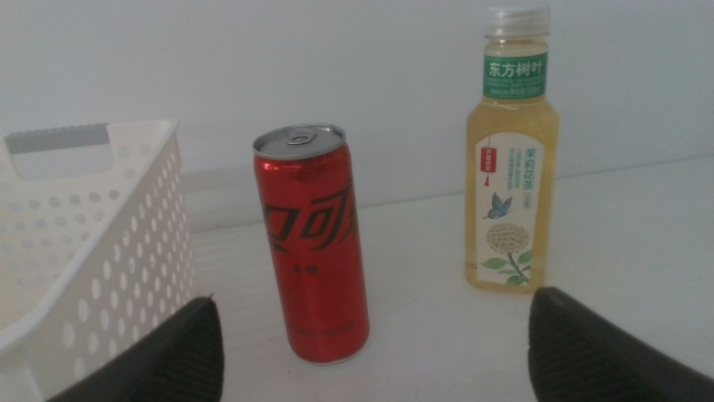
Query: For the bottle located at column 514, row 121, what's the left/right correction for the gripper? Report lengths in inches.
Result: Right 3.8 inches.
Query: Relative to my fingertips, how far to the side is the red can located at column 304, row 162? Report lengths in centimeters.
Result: Left 3.1 centimeters.
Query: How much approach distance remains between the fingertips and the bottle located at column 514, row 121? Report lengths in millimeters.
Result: Roughly 220 millimeters.
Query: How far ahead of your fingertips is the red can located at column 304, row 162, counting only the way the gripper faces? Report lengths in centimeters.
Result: Roughly 14.9 centimeters.
